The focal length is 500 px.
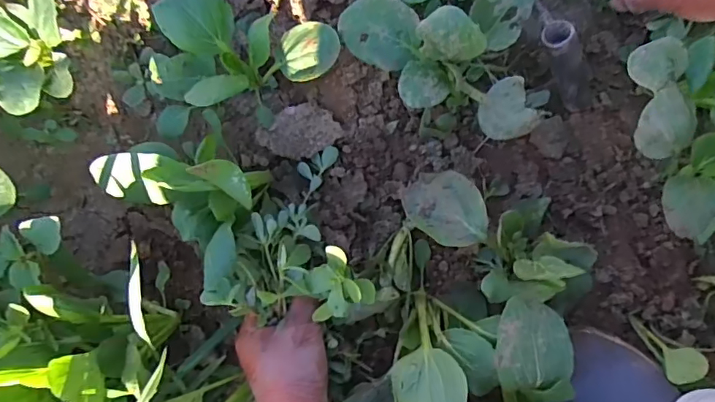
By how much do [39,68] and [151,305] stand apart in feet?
0.713

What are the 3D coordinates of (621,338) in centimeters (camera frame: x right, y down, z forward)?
(23.2, 12.1, 42.2)

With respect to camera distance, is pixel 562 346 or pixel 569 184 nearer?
pixel 562 346

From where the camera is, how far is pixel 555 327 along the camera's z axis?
0.363 metres

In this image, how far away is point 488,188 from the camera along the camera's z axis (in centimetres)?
43.8

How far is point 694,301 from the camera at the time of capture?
1.371 ft

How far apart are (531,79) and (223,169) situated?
10.87 inches

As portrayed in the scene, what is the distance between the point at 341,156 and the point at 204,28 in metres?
0.154

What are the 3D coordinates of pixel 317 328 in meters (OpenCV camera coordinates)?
(-0.032, 0.102, 0.400)

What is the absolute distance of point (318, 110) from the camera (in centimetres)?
44.8

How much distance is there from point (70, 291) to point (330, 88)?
0.994 feet

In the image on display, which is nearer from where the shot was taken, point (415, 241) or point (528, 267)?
point (528, 267)

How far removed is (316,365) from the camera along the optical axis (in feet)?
1.283

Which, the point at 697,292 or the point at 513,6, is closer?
the point at 513,6

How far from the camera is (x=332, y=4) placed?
1.473ft

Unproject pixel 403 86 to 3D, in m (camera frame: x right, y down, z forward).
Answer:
(0.036, -0.088, 0.382)

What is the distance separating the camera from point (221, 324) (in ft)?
1.505

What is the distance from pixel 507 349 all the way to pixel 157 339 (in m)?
0.280

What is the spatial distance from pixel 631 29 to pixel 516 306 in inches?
10.58

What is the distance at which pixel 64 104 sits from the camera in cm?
46.0

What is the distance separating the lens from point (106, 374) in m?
0.387
